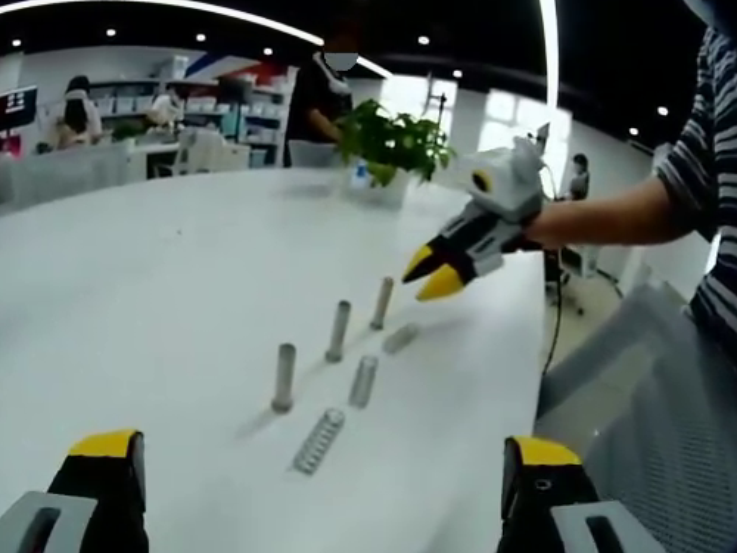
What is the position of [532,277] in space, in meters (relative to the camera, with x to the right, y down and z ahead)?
(0.375, -0.001, 0.642)

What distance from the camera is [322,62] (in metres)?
1.286

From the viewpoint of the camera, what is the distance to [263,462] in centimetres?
16.7

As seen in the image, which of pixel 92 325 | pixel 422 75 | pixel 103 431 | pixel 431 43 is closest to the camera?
pixel 103 431

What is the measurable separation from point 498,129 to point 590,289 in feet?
8.702

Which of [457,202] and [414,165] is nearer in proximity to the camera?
[414,165]

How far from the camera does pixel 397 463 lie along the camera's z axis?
0.619 ft

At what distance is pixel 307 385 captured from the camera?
0.240 m

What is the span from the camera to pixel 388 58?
4.161m

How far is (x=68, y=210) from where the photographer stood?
19.64 inches

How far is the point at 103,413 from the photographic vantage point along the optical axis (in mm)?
149

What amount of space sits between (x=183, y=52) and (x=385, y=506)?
530.8 centimetres

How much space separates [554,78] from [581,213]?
179.34 inches

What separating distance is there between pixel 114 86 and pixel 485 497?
4.871 m

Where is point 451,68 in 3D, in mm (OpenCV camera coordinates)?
(1376, -3191, 3928)

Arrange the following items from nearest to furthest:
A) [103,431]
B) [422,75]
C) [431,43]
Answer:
[103,431] → [431,43] → [422,75]

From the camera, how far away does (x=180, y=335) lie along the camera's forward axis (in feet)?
0.829

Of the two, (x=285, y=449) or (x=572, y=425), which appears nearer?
(x=285, y=449)

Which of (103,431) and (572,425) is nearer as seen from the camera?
(103,431)

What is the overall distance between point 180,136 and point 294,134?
64.48 inches

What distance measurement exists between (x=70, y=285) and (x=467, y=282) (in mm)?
484

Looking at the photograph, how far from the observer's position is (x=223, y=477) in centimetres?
14.7

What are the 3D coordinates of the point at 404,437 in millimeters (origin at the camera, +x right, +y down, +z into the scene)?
(30, 120, 213)
